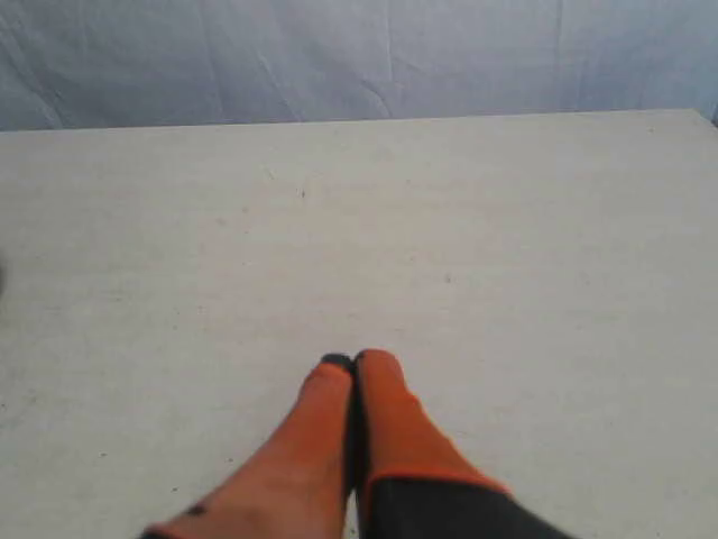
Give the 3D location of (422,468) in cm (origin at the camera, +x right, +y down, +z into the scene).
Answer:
(0.9, 3.0, 7.5)

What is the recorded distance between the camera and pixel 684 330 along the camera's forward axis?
350 millimetres

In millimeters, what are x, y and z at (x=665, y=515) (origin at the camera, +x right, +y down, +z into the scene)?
(143, 125, 258)

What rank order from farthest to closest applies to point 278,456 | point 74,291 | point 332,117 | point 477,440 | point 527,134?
point 332,117 > point 527,134 > point 74,291 > point 477,440 > point 278,456

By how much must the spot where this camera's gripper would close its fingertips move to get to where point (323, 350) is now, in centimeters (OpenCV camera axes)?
(-2.1, 3.6, 23.5)

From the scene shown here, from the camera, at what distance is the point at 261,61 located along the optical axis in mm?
678

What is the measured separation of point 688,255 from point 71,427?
428mm

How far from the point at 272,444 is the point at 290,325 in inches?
11.79

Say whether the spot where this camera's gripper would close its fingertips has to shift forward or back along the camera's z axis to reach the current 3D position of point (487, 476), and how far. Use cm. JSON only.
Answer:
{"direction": "forward", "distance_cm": 15.9}

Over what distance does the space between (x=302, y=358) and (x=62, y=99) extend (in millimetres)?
559

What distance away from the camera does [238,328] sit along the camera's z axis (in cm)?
37.8

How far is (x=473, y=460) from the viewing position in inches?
11.29

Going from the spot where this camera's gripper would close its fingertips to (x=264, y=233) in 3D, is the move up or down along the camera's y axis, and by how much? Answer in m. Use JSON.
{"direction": "up", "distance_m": 0.042}

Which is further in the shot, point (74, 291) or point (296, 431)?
point (74, 291)

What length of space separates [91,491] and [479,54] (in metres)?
0.59

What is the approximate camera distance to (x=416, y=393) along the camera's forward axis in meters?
0.32

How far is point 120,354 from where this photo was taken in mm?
364

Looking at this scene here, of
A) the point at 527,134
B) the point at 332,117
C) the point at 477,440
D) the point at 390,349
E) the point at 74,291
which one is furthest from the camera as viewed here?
the point at 332,117

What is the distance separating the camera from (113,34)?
0.66 meters

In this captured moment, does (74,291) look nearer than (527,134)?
Yes

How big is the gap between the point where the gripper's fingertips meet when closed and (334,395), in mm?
26

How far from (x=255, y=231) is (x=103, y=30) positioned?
370 millimetres

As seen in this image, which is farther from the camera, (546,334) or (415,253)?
(415,253)

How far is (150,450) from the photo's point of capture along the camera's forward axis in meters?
0.30

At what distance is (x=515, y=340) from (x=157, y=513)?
0.23 metres

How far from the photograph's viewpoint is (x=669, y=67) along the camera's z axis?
675mm

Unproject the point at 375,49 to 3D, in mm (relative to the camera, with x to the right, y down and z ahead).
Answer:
(21, -234, 667)
